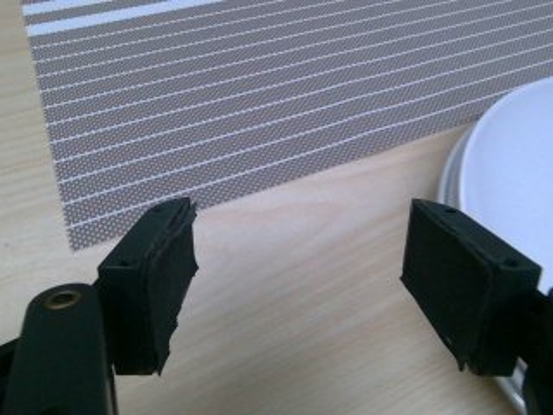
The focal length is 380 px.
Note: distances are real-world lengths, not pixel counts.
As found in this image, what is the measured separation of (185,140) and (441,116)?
14.4cm

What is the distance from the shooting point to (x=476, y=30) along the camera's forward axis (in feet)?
0.86

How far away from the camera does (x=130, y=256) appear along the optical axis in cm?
7.2

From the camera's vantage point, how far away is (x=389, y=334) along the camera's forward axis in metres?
0.15

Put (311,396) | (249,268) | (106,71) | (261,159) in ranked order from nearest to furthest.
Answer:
1. (311,396)
2. (249,268)
3. (261,159)
4. (106,71)

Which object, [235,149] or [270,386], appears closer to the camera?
[270,386]

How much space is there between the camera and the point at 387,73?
0.23 metres

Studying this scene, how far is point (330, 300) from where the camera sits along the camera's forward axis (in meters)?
0.16

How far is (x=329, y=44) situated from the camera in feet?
0.79

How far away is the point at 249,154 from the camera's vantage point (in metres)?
0.19

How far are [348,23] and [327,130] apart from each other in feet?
0.32

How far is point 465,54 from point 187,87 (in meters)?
0.18

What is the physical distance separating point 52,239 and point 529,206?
0.728 ft

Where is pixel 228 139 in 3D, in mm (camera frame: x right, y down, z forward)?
(-25, -36, 195)

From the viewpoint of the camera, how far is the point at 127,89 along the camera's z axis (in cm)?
20.7

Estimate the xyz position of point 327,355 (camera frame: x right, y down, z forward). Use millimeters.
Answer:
(20, 58, 147)

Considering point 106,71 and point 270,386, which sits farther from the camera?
point 106,71

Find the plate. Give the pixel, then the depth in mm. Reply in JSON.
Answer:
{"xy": [546, 182], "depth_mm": 192}
